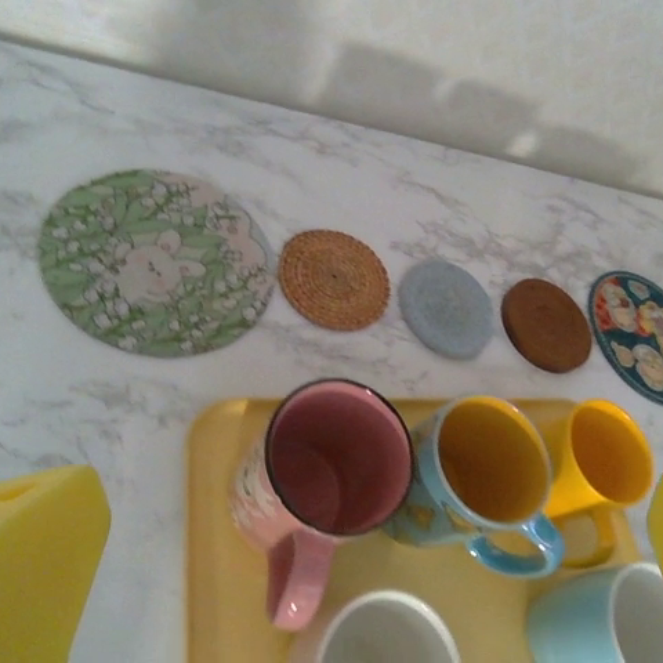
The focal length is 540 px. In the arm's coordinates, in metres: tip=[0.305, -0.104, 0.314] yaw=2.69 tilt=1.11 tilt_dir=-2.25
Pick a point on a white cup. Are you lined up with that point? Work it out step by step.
White cup: at (384, 627)
Spot straight below the gripper: (184, 607)
Gap right in the image ≈ 0.104 m
Gap up in the image ≈ -0.011 m
Image right, in the arm's axes = (cos(yaw), sin(yaw)) = (cos(2.69), sin(2.69)) = (-0.900, 0.436)
Image up, in the arm's axes = (-sin(yaw), cos(yaw)) = (-0.436, -0.900)
Move = gap right × image right + gap up × image up = 0.104 × (-0.900, 0.436) + (-0.011) × (-0.436, -0.900) = (-0.089, 0.055) m
Target = tip + move = (0.305, -0.104) + (-0.089, 0.055) = (0.216, -0.049) m
Length of the move = √((-0.089)² + 0.055²) = 0.105 m
Lined up (within 0.02 m)? 0.105 ≥ 0.02, so no
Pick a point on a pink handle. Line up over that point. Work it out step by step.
Pink handle: at (299, 560)
Spot straight below the gripper: (184, 607)
Gap right in the image ≈ 0.041 m
Gap up in the image ≈ 0.017 m
Image right, in the arm's axes = (cos(yaw), sin(yaw)) = (cos(2.69), sin(2.69)) = (-0.900, 0.436)
Image up, in the arm's axes = (-sin(yaw), cos(yaw)) = (-0.436, -0.900)
Move = gap right × image right + gap up × image up = 0.041 × (-0.900, 0.436) + 0.017 × (-0.436, -0.900) = (-0.044, 0.003) m
Target = tip + move = (0.305, -0.104) + (-0.044, 0.003) = (0.261, -0.101) m
Length of the move = √((-0.044)² + 0.003²) = 0.044 m
Lined up before the move (within 0.02 m)? 0.044 ≥ 0.02, so no
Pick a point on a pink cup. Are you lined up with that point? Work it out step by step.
Pink cup: at (326, 475)
Spot straight below the gripper: (184, 607)
Gap right in the image ≈ 0.084 m
Gap up in the image ≈ 0.090 m
Image right, in the arm's axes = (cos(yaw), sin(yaw)) = (cos(2.69), sin(2.69)) = (-0.900, 0.436)
Image up, in the arm's axes = (-sin(yaw), cos(yaw)) = (-0.436, -0.900)
Move = gap right × image right + gap up × image up = 0.084 × (-0.900, 0.436) + 0.090 × (-0.436, -0.900) = (-0.115, -0.044) m
Target = tip + move = (0.305, -0.104) + (-0.115, -0.044) = (0.190, -0.148) m
Length of the move = √((-0.115)² + (-0.044)²) = 0.123 m
Lined up (within 0.02 m)? 0.123 ≥ 0.02, so no
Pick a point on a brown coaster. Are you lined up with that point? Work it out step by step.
Brown coaster: at (333, 276)
Spot straight below the gripper: (184, 607)
Gap right in the image ≈ 0.082 m
Gap up in the image ≈ 0.275 m
Image right, in the arm's axes = (cos(yaw), sin(yaw)) = (cos(2.69), sin(2.69)) = (-0.900, 0.436)
Image up, in the arm's axes = (-sin(yaw), cos(yaw)) = (-0.436, -0.900)
Move = gap right × image right + gap up × image up = 0.082 × (-0.900, 0.436) + 0.275 × (-0.436, -0.900) = (-0.194, -0.212) m
Target = tip + move = (0.305, -0.104) + (-0.194, -0.212) = (0.111, -0.316) m
Length of the move = √((-0.194)² + (-0.212)²) = 0.287 m
Lined up (within 0.02 m)? 0.287 ≥ 0.02, so no
